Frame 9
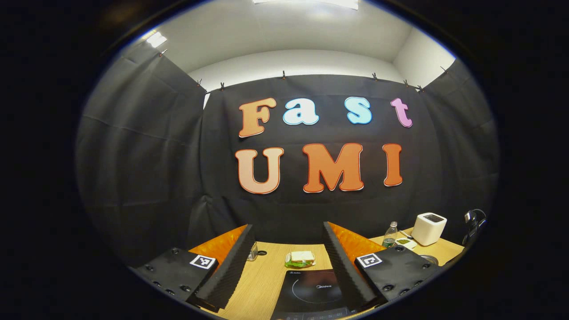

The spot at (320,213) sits twenty-nine inches from the camera.
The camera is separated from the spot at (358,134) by twenty-nine inches.
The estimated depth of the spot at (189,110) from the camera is thirty inches.
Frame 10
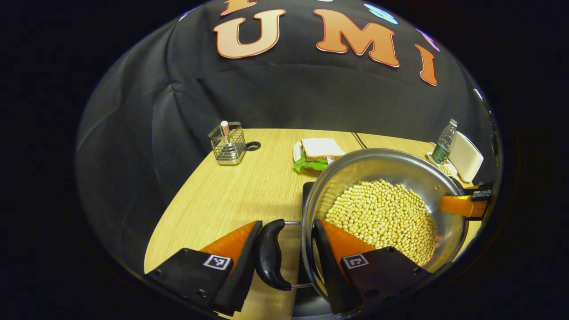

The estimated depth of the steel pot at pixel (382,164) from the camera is eight inches.
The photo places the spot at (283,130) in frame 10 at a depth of twenty-three inches.
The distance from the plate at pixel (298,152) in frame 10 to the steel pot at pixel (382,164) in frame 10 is ten inches.
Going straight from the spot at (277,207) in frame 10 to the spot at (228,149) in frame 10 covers nine inches.
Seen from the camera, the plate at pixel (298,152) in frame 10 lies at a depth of sixteen inches.
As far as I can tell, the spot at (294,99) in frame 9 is thirty-four inches from the camera.
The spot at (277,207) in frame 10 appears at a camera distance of eleven inches.
